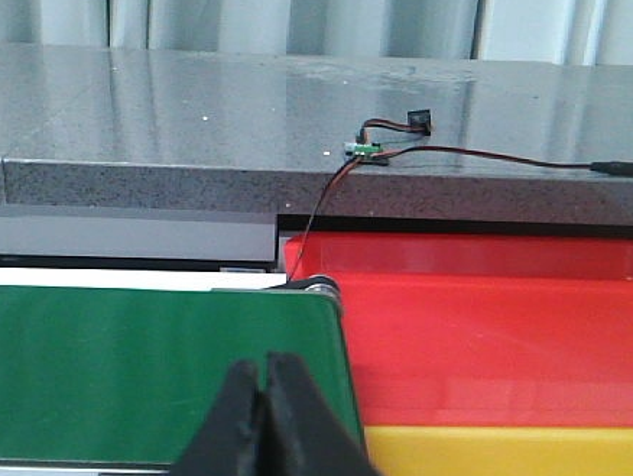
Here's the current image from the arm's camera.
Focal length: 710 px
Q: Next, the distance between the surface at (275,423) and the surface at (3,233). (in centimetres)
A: 55.3 cm.
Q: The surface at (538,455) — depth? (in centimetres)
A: 38.3 cm.
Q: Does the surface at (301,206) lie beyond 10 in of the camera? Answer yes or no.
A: Yes.
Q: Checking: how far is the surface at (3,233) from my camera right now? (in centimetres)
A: 58.1 cm.
